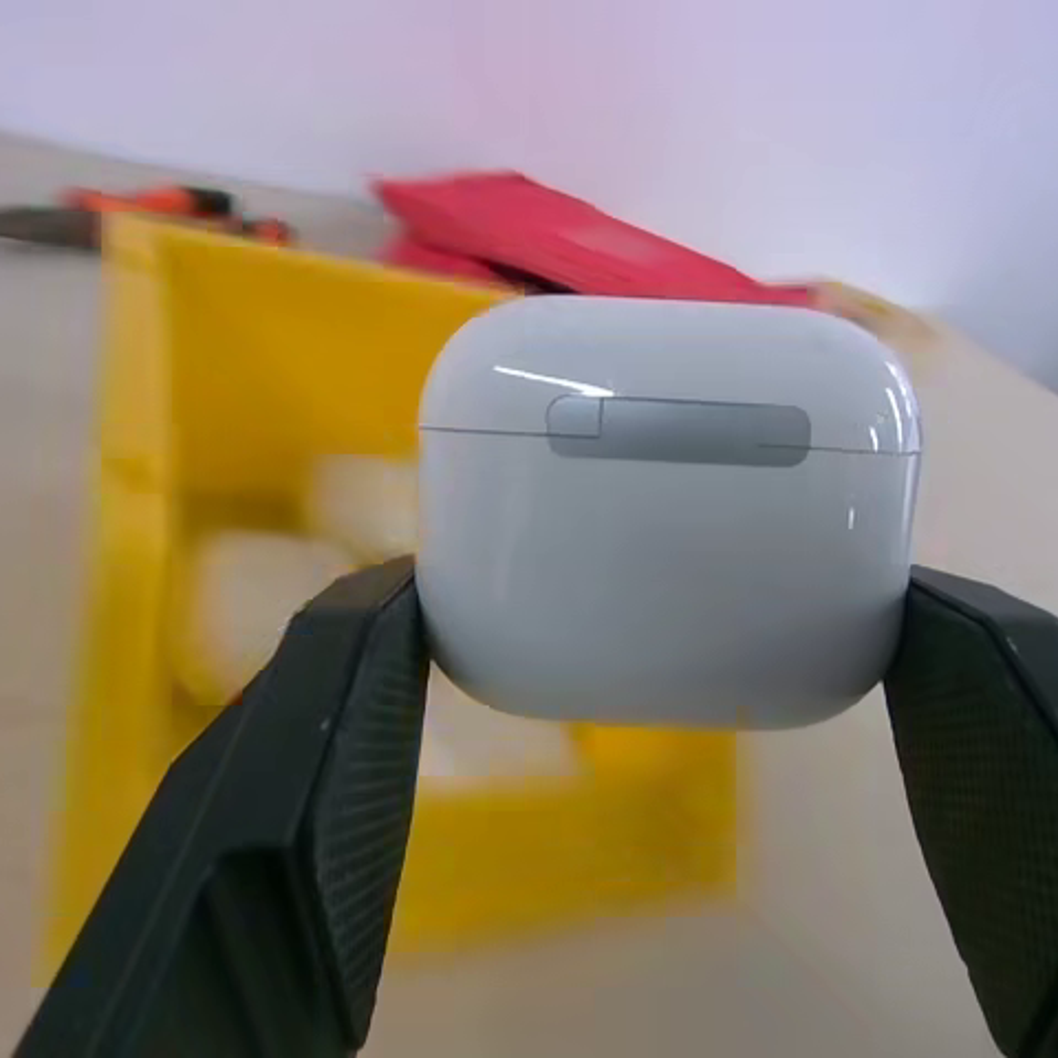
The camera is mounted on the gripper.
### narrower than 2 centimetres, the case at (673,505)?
Nope

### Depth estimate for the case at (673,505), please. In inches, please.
About 3.3 inches

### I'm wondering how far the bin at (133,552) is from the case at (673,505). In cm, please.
About 10.3 centimetres

